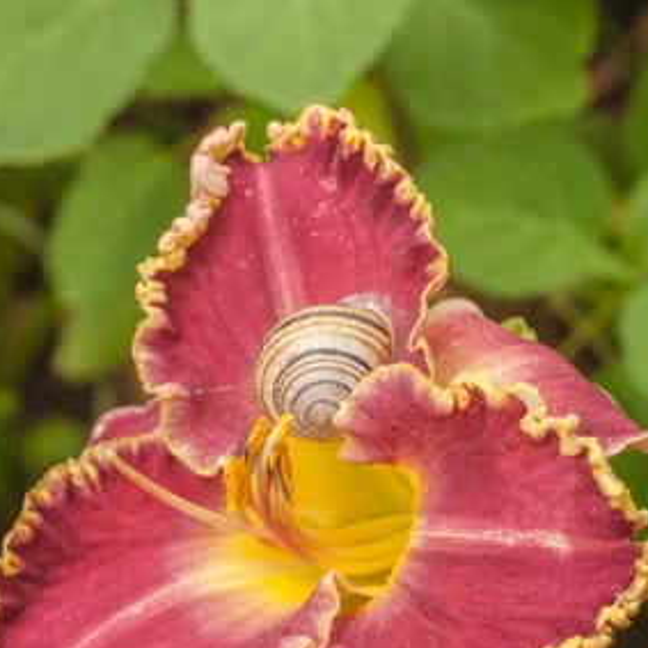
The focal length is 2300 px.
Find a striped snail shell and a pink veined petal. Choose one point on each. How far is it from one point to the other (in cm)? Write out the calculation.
Striped snail shell: at (319, 362), depth ≈ 33.5 cm
Pink veined petal: at (131, 614), depth ≈ 35.5 cm
Difference across the image ≈ 4.7 cm
Depth difference = 35.5 - 33.5 = 2.0 cm
Distance = sqrt(difference across the image^2 + depth difference^2) = sqrt(4.7^2 + 2.0^2) = 5.1 cm
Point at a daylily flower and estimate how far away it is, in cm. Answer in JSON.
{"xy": [314, 514], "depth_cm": 37.0}
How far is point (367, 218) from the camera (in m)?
0.358
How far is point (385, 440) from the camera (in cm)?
33.8
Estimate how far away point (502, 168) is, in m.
0.529
